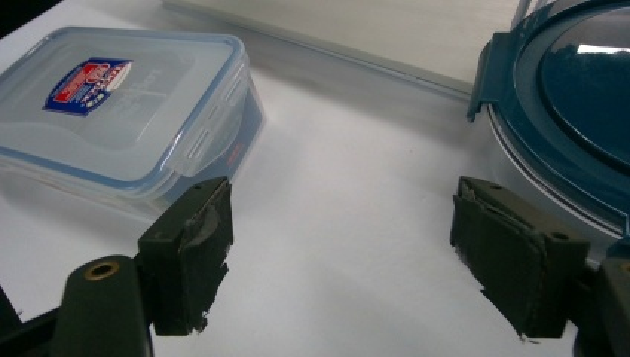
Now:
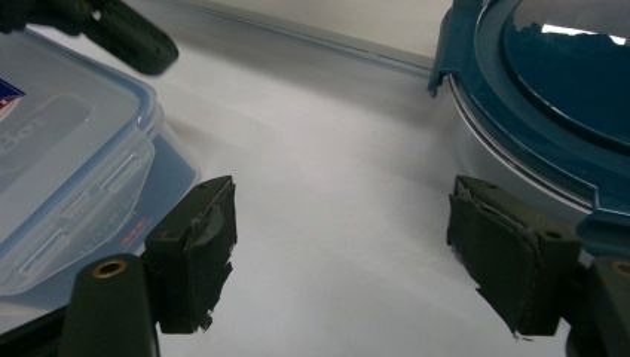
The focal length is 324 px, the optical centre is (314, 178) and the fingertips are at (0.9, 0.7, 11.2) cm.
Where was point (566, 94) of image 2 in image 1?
[600, 127]
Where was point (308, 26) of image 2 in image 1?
[354, 49]
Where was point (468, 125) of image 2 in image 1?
[503, 148]
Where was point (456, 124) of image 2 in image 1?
[491, 146]
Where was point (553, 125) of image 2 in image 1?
[585, 155]
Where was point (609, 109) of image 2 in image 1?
out of view
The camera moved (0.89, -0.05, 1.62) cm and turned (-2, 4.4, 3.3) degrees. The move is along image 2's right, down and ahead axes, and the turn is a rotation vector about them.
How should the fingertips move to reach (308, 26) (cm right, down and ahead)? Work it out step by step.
Match in image 1: (354, 49)
Lens distortion: small, but the parallax is too slight for a reliable depth
Estimated depth ~ 24.7 cm
Right of the camera = (x - centre x) * depth / focal length = (308 - 314) * 24.7 / 324 = -0.5 cm
Down from the camera = (y - centre y) * depth / focal length = (26 - 178) * 24.7 / 324 = -11.6 cm
Offset = (right, down, depth) - fingertips = (-0.5, -11.6, 24.7) - (0.9, 0.7, 11.2) = (-1.4, -12.3, 13.5) cm
Between the fingers? no
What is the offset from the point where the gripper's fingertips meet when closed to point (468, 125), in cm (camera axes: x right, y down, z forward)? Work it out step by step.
Match in image 1: (503, 148)
Lens distortion: small
With the camera's turn undone = (503, 148) rotated by (2, -4.4, -3.3) degrees = (470, 128)
Parallax in y = 128 - 125 = 3 px, too small to triangulate
Estimated depth ~ 13.2 cm
Right of the camera = (x - centre x) * depth / focal length = (468 - 314) * 13.2 / 324 = 6.3 cm
Down from the camera = (y - centre y) * depth / focal length = (125 - 178) * 13.2 / 324 = -2.2 cm
Offset = (right, down, depth) - fingertips = (6.3, -2.2, 13.2) - (0.9, 0.7, 11.2) = (5.4, -2.9, 2.0) cm
Between the fingers? no
